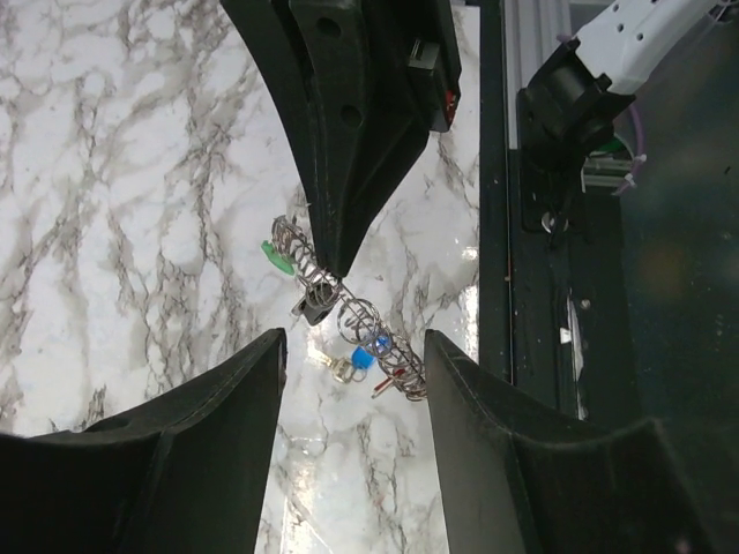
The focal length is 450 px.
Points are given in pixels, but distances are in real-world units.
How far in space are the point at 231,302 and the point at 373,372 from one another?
168mm

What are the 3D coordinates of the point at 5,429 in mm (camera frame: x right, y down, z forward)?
(-359, 144, 437)

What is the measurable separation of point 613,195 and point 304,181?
465mm

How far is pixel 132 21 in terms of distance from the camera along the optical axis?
61.2 centimetres

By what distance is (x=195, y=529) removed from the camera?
0.075 meters

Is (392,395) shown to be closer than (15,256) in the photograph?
Yes

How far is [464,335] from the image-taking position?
474 millimetres

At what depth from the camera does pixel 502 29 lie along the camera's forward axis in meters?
0.621

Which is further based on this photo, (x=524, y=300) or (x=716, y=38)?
(x=716, y=38)

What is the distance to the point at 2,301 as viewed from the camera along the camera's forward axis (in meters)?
0.480

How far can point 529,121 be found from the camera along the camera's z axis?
0.527 meters

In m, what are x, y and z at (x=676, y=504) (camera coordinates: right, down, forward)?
(0.021, 0.015, 0.030)

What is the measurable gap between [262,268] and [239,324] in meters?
0.066

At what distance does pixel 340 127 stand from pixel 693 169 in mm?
555

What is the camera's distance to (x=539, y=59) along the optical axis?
597 mm

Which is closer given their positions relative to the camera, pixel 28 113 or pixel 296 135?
pixel 296 135

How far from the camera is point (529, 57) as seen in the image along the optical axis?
0.599 metres
